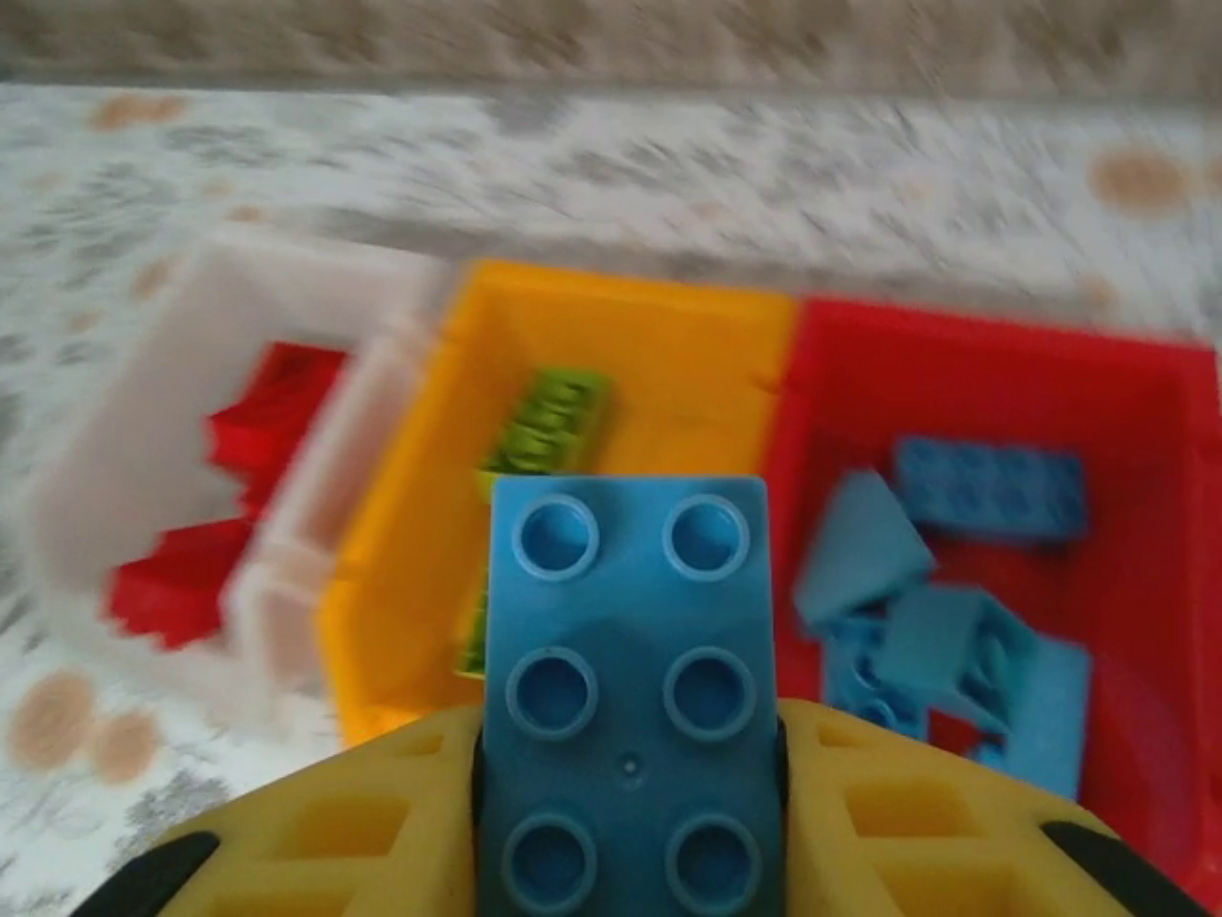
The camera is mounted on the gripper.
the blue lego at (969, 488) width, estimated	32 millimetres
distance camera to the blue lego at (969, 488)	261 millimetres
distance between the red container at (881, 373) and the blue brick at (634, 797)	207 millimetres
